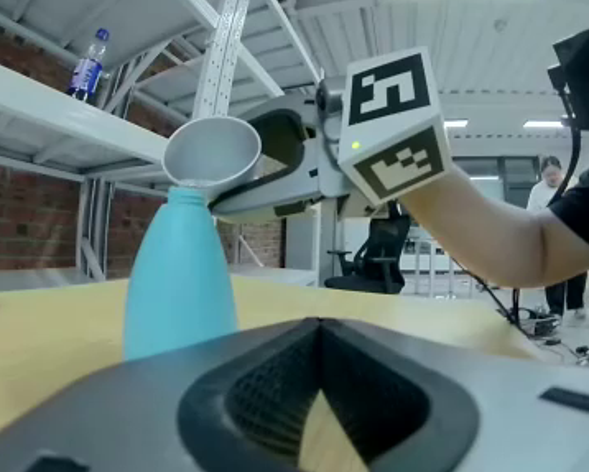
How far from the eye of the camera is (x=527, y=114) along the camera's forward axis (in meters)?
2.807

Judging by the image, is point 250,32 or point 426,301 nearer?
point 426,301

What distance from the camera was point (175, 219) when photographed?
0.152 meters

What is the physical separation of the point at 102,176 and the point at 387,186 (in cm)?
99.7

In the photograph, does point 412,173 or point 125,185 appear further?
point 125,185

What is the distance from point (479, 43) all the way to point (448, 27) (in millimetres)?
491

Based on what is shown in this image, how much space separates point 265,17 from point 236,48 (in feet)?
1.641

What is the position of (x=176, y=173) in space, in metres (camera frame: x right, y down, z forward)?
(-0.099, -0.049, 0.195)

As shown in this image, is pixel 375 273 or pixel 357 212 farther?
pixel 375 273

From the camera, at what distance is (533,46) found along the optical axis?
4.894 ft

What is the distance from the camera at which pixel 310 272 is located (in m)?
1.496

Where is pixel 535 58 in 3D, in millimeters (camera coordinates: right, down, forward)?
(2841, -2027, 1644)

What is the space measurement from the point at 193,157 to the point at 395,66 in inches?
7.11

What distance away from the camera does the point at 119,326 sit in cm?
24.7

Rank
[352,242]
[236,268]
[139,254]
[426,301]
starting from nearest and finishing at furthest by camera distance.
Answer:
[139,254], [426,301], [236,268], [352,242]

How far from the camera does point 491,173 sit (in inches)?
164.39

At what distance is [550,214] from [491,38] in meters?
3.011

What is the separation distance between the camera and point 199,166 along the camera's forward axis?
0.214m

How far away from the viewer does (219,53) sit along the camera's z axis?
1.892 ft

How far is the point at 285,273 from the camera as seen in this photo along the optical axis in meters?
1.418

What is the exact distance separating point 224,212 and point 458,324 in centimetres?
31.6

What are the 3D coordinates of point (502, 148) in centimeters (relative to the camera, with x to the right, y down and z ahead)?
(421.6, -166.1, 378.7)

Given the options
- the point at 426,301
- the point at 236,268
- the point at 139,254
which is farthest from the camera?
the point at 236,268
